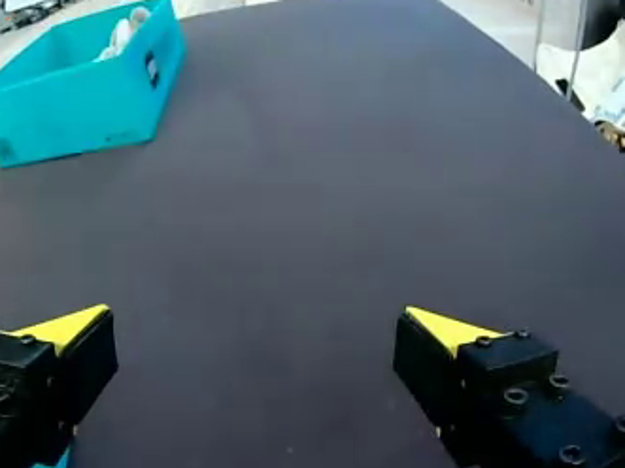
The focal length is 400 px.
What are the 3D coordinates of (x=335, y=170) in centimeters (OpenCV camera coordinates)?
(2.6, -7.2, 45.4)

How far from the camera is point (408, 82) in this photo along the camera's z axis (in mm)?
581

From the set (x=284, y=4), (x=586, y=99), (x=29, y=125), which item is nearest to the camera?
(x=29, y=125)

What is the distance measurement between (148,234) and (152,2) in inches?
21.96

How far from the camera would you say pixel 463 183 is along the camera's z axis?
1.377ft

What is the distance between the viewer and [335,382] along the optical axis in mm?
289

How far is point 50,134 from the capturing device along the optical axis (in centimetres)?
49.1

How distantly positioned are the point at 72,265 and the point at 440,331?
0.404 meters

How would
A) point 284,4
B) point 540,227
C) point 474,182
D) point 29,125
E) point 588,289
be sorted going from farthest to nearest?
point 284,4
point 29,125
point 474,182
point 540,227
point 588,289

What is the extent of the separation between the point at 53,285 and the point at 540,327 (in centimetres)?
46.9

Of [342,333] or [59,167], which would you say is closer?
[342,333]

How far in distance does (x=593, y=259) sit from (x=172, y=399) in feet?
1.313

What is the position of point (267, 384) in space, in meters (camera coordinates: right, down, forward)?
(-0.031, 0.116, 0.292)

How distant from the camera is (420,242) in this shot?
1.222ft

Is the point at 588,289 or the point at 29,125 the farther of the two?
the point at 29,125

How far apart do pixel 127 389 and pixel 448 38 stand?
77.7 centimetres

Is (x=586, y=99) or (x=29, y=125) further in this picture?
(x=586, y=99)

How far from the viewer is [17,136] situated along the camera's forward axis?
483 mm

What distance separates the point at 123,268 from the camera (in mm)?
374

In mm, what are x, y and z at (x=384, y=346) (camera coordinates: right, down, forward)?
(58, 90, 306)

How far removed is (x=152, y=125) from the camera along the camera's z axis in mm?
532

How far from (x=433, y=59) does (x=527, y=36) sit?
2739mm

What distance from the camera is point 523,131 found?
1.555 ft
